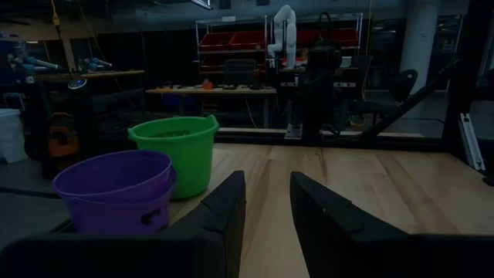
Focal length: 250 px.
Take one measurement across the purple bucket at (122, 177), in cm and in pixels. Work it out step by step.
Real size: about 14.1 cm
Edge pixels: (53, 182), (169, 174)
Apparent size = sqrt((169 - 53)^2 + (182 - 174)^2) = 116 px
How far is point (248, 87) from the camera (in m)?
3.069
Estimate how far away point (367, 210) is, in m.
0.425
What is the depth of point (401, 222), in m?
0.391
